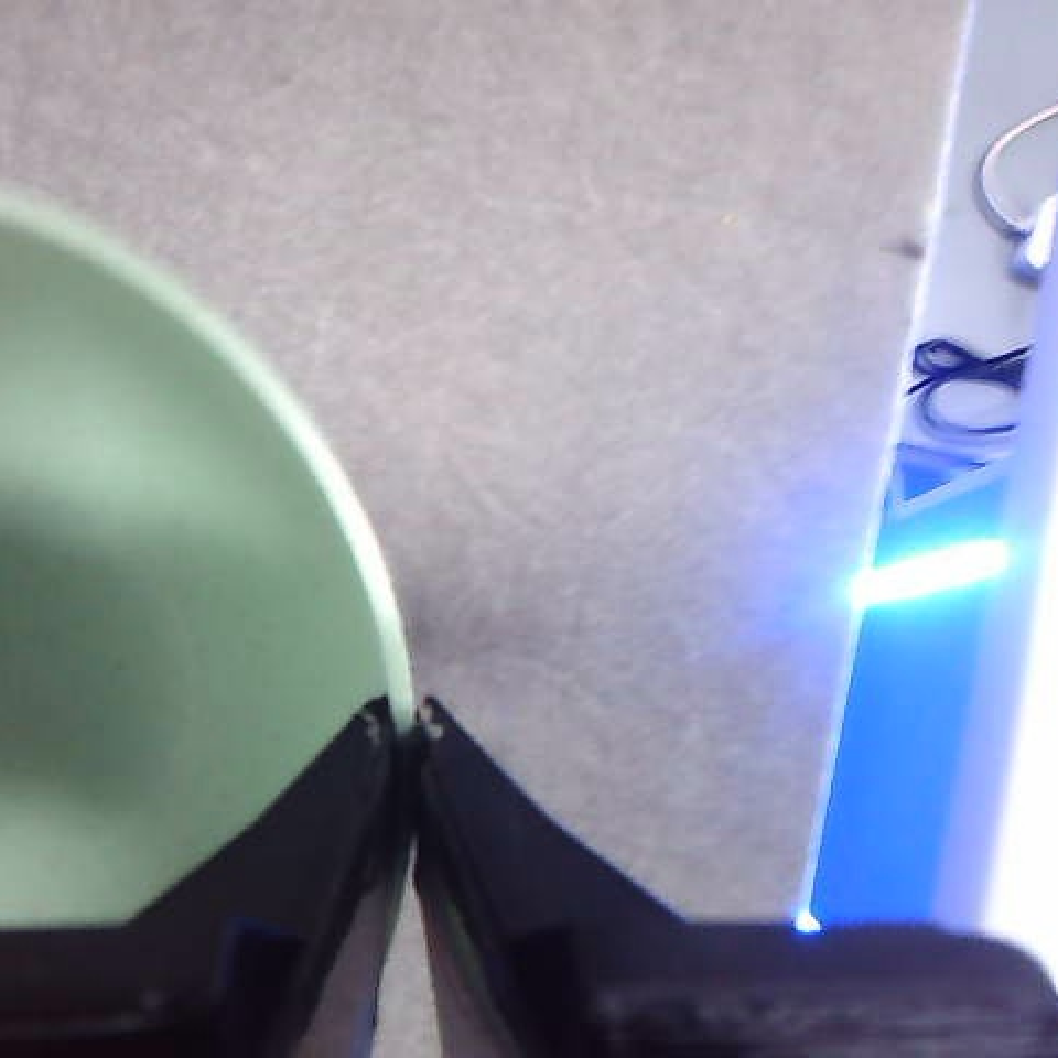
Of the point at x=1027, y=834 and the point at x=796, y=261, the point at x=1027, y=834 is higher.
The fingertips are 4.6 inches off the floor.
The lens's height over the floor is 9.9 inches.
